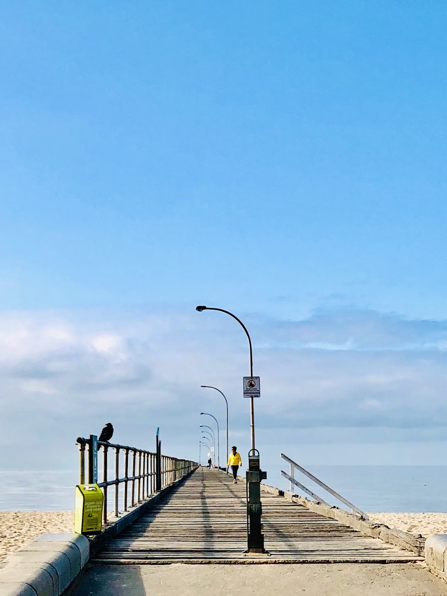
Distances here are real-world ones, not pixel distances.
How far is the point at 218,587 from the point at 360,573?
68.6 inches

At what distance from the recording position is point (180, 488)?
2898cm

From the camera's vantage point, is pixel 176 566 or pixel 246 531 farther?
pixel 246 531

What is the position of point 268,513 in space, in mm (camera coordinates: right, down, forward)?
(1040, 4949, 15905)

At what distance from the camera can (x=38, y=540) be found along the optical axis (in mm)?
6936

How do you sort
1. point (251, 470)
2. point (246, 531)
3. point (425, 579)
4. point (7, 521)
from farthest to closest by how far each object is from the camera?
point (7, 521), point (246, 531), point (251, 470), point (425, 579)

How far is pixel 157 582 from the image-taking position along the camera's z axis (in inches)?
292

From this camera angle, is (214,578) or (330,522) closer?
(214,578)

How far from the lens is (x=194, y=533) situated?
37.7ft

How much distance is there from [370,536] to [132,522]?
4.61 metres

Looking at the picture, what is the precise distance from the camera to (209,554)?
908 cm

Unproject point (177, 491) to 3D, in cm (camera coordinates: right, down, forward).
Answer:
(-172, 721, 2573)

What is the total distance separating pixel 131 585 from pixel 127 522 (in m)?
5.34

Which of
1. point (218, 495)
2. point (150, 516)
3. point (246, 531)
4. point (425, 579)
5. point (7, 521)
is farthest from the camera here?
point (7, 521)

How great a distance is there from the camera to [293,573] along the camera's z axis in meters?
7.92

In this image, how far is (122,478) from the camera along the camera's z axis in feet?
41.5

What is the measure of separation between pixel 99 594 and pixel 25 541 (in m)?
23.9

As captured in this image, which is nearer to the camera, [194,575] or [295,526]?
[194,575]

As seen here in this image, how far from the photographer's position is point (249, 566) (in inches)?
327

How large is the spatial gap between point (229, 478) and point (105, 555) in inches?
1293

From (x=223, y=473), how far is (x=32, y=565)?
2086 inches

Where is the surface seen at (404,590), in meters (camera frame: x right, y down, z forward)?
(1.85, 2.98, 7.06)

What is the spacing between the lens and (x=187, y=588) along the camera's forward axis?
717 cm
